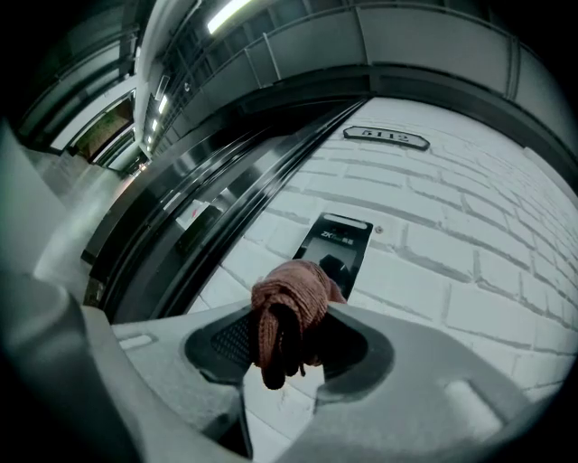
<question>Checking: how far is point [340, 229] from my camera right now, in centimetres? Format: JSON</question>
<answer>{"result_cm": 16.1}</answer>
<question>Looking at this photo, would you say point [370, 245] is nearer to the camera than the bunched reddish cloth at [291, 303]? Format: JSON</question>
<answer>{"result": false}</answer>
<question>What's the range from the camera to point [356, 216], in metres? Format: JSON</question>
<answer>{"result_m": 0.195}</answer>
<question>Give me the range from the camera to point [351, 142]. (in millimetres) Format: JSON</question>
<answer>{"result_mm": 341}</answer>
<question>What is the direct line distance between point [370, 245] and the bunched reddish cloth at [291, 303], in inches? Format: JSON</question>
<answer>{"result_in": 5.5}</answer>
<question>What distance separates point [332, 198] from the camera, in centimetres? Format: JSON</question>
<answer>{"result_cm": 22.9}</answer>
